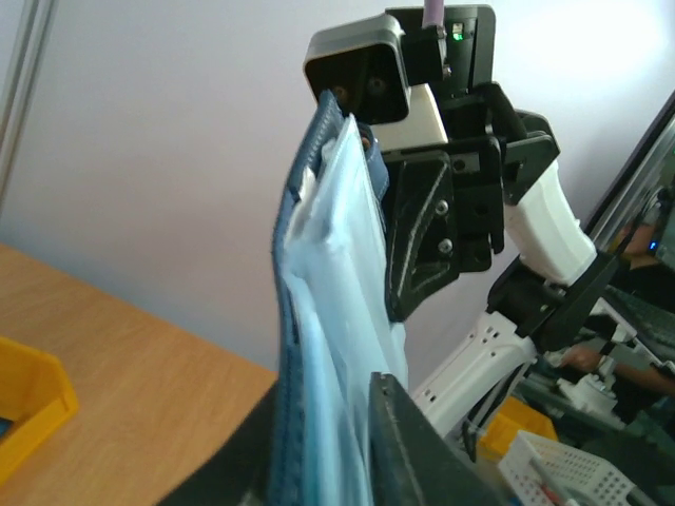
Which one's further back, pixel (174, 470) or pixel (272, 271)? Answer in a sentence. It would be pixel (272, 271).
Depth to pixel (42, 254), please. Use centimeters. A rough figure will do. Tell me briefly. Estimated at 78cm.
Which one is more in the foreground, pixel (473, 364) or pixel (415, 446)? Answer in a sentence. Pixel (415, 446) sits closer.
what is distance of pixel (518, 433) to the camera
Use centimeters. A rough figure will do. Tell me briefly. Depth: 74cm.
Tell me the distance from the camera to pixel (651, 247). Use centimeters. A rough figure will do. Tell me briefly. Depth: 54cm.
need distance pixel (174, 470) to pixel (473, 364)
Use centimeters. A rough figure will do. Answer in a sentence. It's about 38cm.
